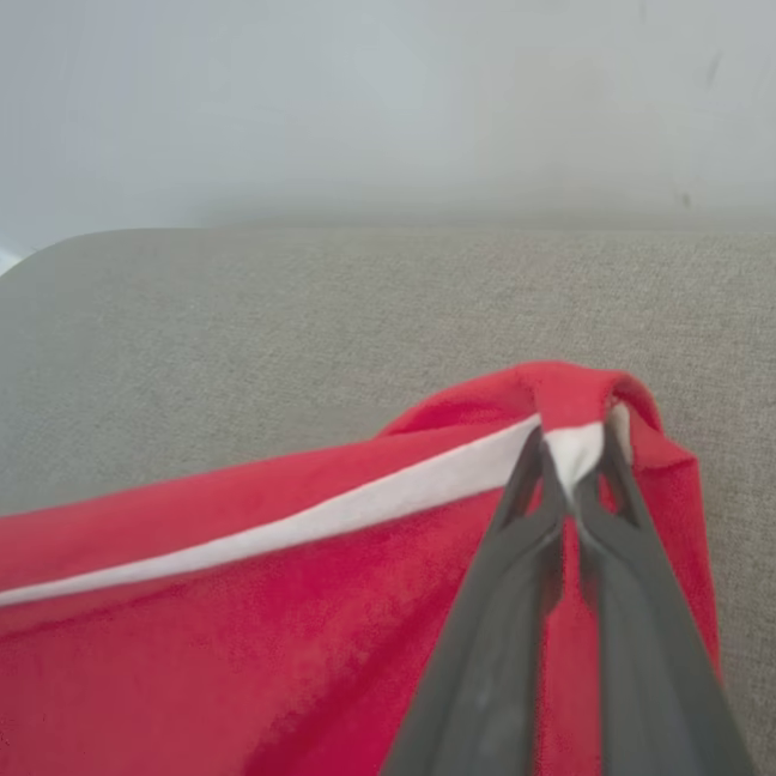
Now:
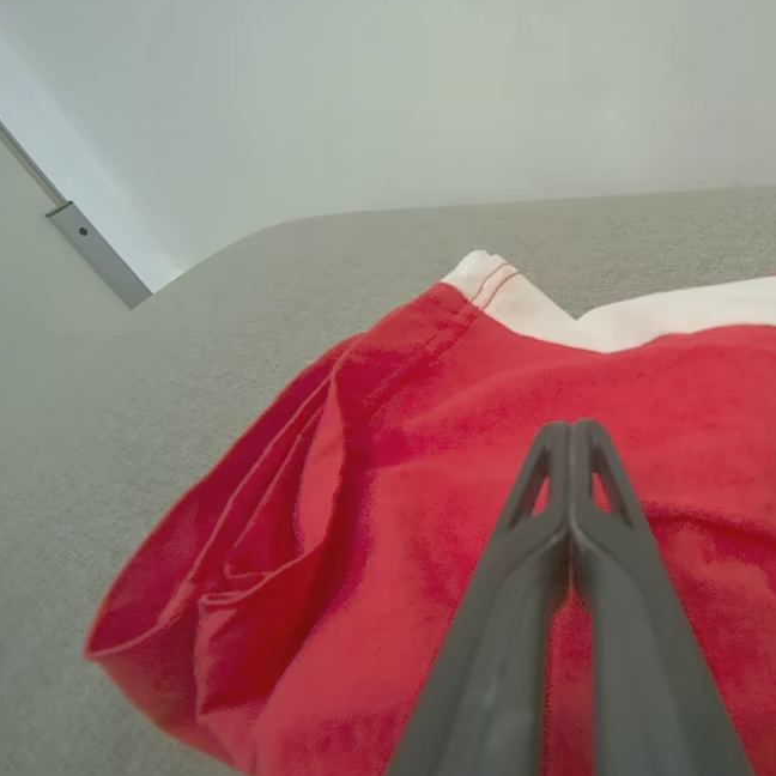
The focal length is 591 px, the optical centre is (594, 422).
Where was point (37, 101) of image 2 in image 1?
out of view
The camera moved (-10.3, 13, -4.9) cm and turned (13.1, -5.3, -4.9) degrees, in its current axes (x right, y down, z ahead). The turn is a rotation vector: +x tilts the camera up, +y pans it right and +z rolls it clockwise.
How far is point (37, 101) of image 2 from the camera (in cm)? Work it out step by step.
In image 1: out of view, so can't triangulate
Depth: about 75.5 cm
